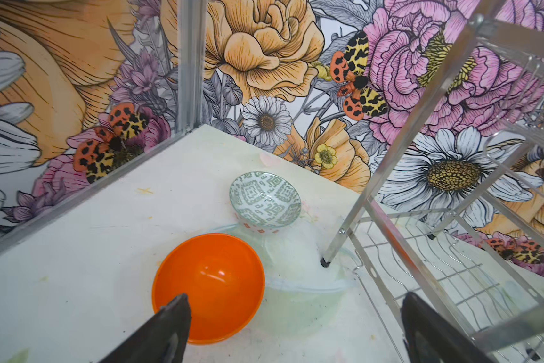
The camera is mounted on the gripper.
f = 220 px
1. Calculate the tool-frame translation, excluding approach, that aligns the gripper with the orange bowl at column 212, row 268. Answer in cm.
10.4 left, 12.3 down
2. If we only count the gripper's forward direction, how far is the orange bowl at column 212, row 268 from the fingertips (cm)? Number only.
13.8
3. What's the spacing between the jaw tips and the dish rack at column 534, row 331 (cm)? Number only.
18.2
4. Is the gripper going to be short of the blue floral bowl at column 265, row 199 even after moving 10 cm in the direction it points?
Yep.
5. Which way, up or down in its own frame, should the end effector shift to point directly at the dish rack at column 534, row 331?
down
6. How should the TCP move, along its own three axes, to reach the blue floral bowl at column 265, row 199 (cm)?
5.5 left, 11.7 down, 28.7 forward
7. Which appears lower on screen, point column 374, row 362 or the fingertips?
Point column 374, row 362.
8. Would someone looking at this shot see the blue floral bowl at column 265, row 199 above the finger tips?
Yep.
